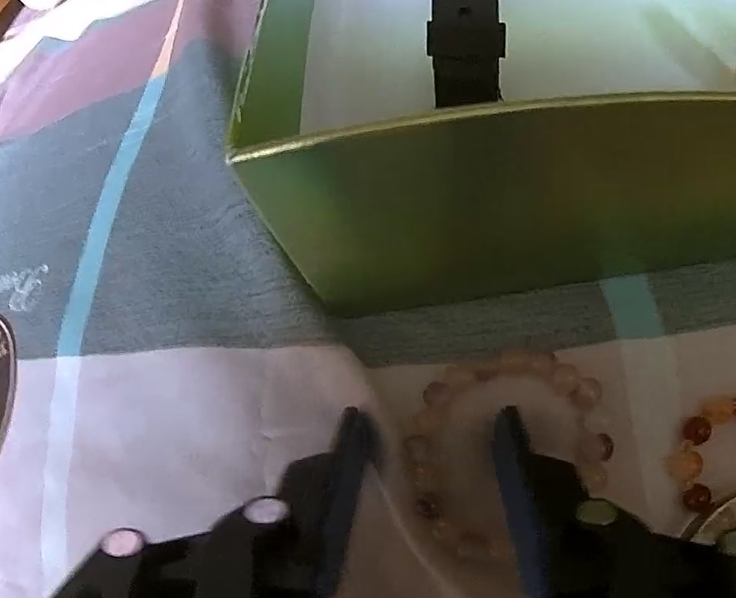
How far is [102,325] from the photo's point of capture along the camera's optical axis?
0.16 metres

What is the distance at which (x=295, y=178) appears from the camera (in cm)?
8.6

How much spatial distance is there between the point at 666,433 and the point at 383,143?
0.332 feet

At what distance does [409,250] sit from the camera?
11.0cm

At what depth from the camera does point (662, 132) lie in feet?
0.24

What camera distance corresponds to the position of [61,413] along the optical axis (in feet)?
0.49

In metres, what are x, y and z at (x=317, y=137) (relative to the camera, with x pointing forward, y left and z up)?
(0.077, 0.009, 0.027)

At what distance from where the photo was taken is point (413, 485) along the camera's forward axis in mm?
116

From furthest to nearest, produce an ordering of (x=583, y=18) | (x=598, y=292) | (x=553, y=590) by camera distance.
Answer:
(x=583, y=18)
(x=598, y=292)
(x=553, y=590)

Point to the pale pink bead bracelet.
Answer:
[587, 393]

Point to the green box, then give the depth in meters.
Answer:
(587, 192), 0.091 meters

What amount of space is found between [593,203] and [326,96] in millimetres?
125

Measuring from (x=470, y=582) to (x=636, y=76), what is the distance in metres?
0.19

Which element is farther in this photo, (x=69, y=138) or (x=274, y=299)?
(x=69, y=138)

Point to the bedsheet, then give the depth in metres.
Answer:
(129, 413), 0.144 metres

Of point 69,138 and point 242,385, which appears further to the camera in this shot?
point 69,138

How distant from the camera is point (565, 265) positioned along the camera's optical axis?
120 mm

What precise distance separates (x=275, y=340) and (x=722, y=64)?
0.22 m

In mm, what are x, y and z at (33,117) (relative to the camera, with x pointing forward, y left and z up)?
(251, 228, 118)

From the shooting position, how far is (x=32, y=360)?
0.17 m
